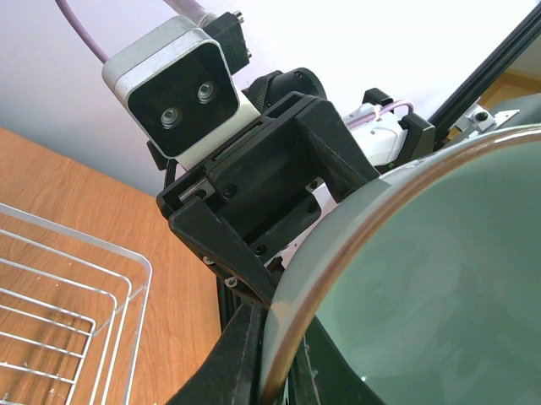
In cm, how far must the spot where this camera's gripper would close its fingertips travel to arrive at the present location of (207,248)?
5.7

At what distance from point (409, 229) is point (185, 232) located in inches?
3.66

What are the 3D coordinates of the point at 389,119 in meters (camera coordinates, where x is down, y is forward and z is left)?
(-0.095, 0.373, -0.138)

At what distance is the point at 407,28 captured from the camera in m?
0.71

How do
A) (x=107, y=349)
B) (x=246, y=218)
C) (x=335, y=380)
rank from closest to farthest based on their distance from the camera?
(x=335, y=380)
(x=246, y=218)
(x=107, y=349)

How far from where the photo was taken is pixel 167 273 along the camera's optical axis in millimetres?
581

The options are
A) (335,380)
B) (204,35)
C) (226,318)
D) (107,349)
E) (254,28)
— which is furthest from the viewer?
(254,28)

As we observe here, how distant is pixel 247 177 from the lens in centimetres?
17.0

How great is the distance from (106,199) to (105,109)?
193 millimetres

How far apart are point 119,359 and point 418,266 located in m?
0.41

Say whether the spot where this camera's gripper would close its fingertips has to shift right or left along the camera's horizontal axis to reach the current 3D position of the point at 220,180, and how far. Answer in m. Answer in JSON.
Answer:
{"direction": "left", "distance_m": 0.025}

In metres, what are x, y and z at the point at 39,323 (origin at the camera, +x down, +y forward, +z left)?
(0.140, 0.380, 0.265)

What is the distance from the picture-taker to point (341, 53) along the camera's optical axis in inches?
27.93

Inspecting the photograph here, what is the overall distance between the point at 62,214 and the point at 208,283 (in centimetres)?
27.5

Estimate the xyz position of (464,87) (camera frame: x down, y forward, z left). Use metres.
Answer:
(-0.283, 0.796, -0.478)

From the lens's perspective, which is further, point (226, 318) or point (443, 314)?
point (226, 318)

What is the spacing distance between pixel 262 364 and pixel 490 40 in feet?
3.13

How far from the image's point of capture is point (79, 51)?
2.025ft

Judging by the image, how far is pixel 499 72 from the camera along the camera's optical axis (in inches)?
30.69

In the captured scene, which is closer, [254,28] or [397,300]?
[397,300]

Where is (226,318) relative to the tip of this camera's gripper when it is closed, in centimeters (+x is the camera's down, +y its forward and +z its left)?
(16.6, 48.0, 7.4)

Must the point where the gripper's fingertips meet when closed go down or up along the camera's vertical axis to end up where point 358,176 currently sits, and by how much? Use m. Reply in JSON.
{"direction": "up", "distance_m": 0.046}

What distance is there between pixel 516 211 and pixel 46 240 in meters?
0.55

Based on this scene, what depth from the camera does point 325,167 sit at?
17.4cm

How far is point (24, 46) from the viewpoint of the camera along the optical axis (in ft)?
1.96

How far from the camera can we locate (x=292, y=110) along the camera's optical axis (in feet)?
0.56
